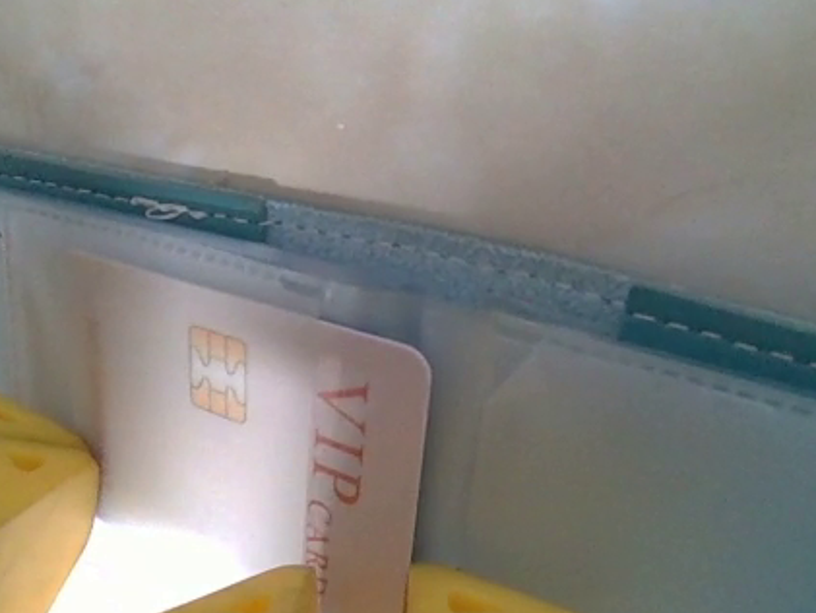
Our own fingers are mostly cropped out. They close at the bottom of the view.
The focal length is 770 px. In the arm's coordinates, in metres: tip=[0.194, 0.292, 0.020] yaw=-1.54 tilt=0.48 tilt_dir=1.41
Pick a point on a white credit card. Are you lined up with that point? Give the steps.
White credit card: at (258, 445)
Going straight down, the gripper lands at: (381, 570)
Error right in the picture ≈ -0.018 m
Error up in the picture ≈ 0.015 m
Picture right, in the arm's axes = (cos(yaw), sin(yaw)) = (cos(-1.54), sin(-1.54)) = (0.031, -1.000)
Picture up, in the arm's axes = (-sin(yaw), cos(yaw)) = (1.000, 0.031)
Move = error right × picture right + error up × picture up = -0.018 × (0.031, -1.000) + 0.015 × (1.000, 0.031) = (0.014, 0.018) m
New position = tip + move = (0.194, 0.292) + (0.014, 0.018) = (0.208, 0.310) m
Distance to move = √(0.014² + 0.018²) = 0.023 m
Lined up (within 0.02 m)? 0.023 ≥ 0.02, so no
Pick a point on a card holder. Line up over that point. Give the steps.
Card holder: at (731, 483)
Going straight down, the gripper lands at: (381, 570)
Error right in the picture ≈ 0.038 m
Error up in the picture ≈ 0.022 m
Picture right, in the arm's axes = (cos(yaw), sin(yaw)) = (cos(-1.54), sin(-1.54)) = (0.031, -1.000)
Picture up, in the arm's axes = (-sin(yaw), cos(yaw)) = (1.000, 0.031)
Move = error right × picture right + error up × picture up = 0.038 × (0.031, -1.000) + 0.022 × (1.000, 0.031) = (0.023, -0.037) m
New position = tip + move = (0.194, 0.292) + (0.023, -0.037) = (0.217, 0.255) m
Distance to move = √(0.023² + (-0.037)²) = 0.044 m
Lined up to begin with (within 0.02 m)? 0.044 ≥ 0.02, so no
